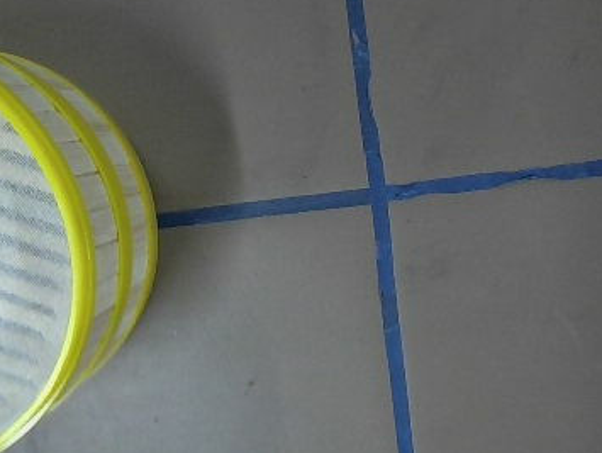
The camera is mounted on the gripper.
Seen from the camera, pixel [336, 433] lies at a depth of 19.6 in.
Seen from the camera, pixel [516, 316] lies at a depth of 18.9 in.
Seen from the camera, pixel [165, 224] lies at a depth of 19.3 in.
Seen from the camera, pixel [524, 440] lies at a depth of 19.2 in.
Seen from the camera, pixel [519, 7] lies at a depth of 18.1 in.
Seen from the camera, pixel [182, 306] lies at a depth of 19.5 in.
